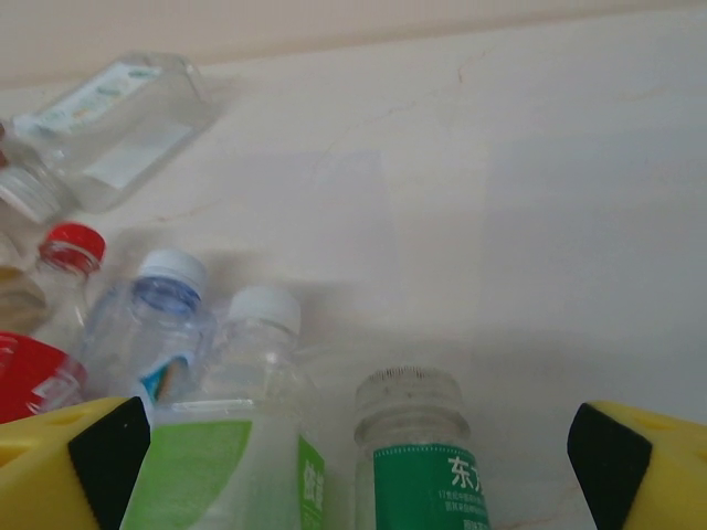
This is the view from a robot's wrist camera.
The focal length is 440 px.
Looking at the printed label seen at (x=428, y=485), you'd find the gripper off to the left in this shot.
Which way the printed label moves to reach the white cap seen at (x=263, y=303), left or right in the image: left.
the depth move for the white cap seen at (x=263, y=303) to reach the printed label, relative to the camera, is closer
